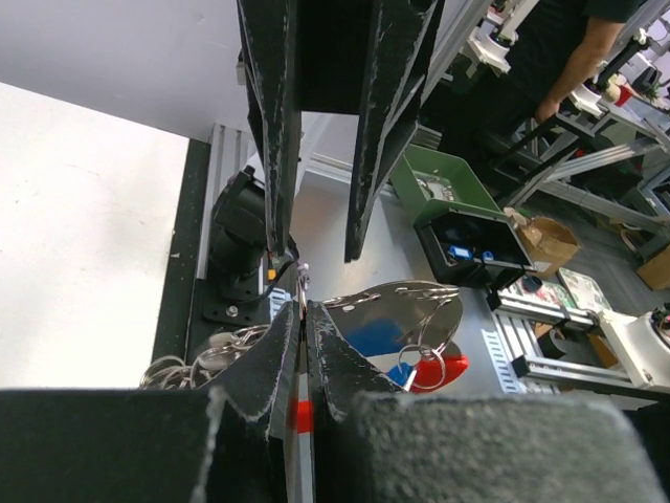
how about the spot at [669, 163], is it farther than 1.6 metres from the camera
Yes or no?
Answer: Yes
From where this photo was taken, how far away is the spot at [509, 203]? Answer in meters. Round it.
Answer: 2.5
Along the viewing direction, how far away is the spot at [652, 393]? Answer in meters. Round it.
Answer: 0.8
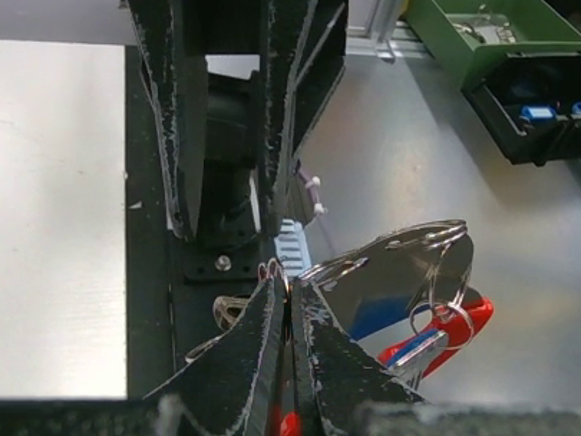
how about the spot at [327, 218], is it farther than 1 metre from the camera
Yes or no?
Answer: No
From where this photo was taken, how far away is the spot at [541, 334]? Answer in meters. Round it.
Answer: 0.6
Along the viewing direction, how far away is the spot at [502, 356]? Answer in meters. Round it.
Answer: 0.5
